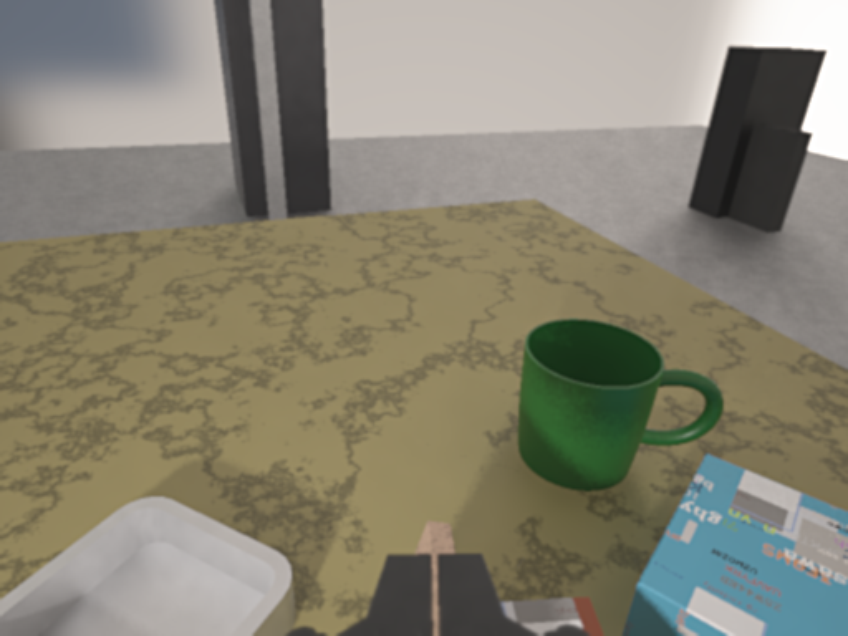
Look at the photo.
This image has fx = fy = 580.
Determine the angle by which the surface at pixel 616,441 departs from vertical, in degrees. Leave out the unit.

3

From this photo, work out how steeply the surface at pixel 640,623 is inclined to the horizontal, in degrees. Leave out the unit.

90

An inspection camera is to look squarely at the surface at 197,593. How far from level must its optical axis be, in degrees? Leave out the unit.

90

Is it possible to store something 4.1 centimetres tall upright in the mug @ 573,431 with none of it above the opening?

yes

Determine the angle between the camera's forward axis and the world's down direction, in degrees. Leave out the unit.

62

